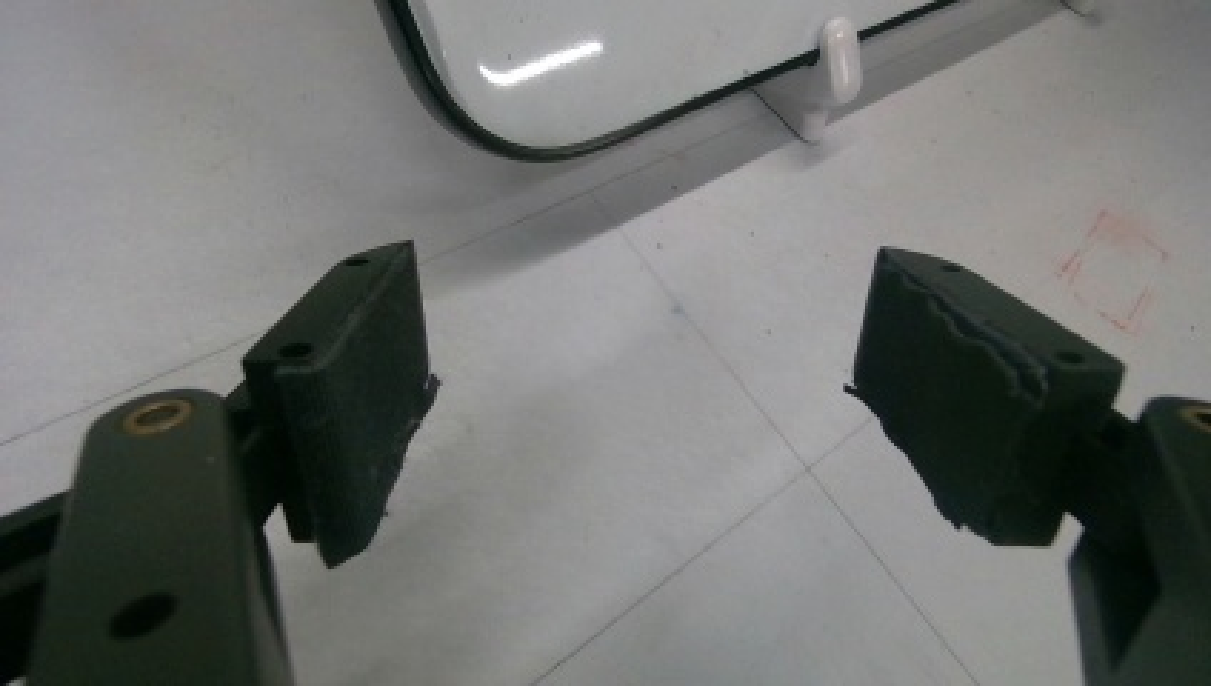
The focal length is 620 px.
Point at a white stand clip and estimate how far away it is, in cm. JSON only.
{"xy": [804, 92], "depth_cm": 18.4}
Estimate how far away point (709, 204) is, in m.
0.18
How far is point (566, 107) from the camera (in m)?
0.14
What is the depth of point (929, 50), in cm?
23.1
